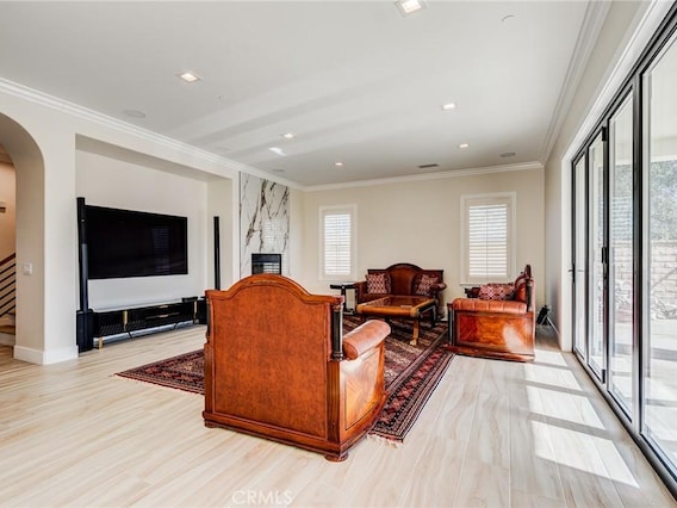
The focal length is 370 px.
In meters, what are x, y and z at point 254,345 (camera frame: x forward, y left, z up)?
(2.35, 0.53, -0.58)

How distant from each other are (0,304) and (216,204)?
141 inches

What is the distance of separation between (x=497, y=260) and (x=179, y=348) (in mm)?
5579

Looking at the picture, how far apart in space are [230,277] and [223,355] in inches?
166

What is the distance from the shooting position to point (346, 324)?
6307 mm

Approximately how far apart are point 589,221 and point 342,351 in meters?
3.13

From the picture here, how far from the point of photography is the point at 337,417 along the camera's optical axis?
210cm

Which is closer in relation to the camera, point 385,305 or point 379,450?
point 379,450

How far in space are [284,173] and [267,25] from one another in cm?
457

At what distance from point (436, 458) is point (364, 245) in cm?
609

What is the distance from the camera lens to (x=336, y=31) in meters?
2.81

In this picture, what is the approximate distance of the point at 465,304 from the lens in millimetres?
4396

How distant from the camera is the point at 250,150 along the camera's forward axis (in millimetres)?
5833

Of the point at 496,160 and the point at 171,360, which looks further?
the point at 496,160

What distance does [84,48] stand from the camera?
3076 mm

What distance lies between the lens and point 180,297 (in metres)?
6.37

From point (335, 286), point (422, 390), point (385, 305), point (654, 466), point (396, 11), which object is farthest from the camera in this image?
point (335, 286)

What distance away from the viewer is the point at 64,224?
426 centimetres

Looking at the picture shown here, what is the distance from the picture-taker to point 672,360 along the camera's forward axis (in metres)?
1.91

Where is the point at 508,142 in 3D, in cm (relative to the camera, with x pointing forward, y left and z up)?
(538, -252, 165)

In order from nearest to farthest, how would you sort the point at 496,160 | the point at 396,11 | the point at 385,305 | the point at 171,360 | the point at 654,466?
the point at 654,466
the point at 396,11
the point at 171,360
the point at 385,305
the point at 496,160

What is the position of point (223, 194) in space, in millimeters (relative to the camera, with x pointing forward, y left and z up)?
(6617, 2055, 1056)

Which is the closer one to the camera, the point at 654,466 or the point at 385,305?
the point at 654,466
